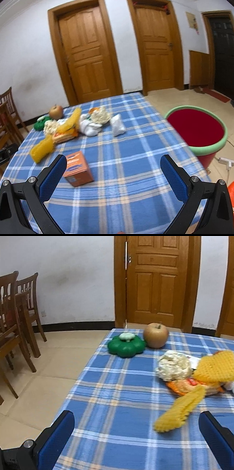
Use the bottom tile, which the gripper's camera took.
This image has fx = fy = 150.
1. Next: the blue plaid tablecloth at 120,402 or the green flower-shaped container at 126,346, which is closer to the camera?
blue plaid tablecloth
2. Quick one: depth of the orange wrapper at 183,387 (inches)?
9.7
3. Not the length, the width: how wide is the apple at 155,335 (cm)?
6.4
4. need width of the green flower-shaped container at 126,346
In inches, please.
3.6
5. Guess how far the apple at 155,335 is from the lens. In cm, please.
36.0
